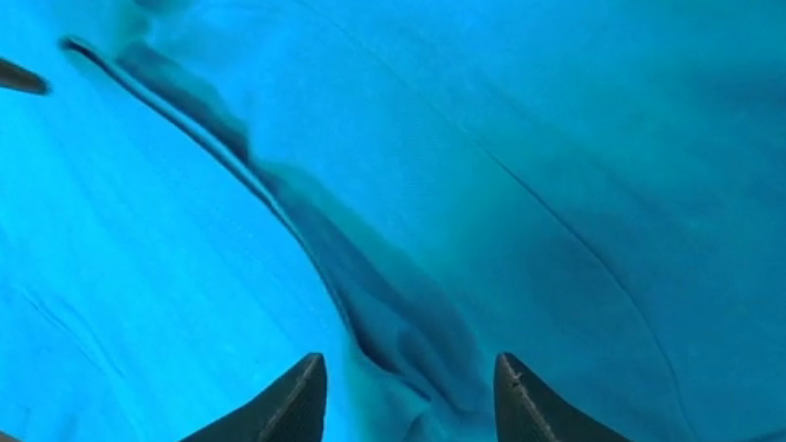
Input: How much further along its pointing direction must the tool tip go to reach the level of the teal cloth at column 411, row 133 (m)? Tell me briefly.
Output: About 0.056 m.
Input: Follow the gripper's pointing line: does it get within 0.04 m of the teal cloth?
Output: Yes
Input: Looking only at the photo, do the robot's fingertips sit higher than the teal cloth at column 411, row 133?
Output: No.
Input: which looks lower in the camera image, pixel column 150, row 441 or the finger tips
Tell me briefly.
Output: Pixel column 150, row 441 is lower in the camera image.
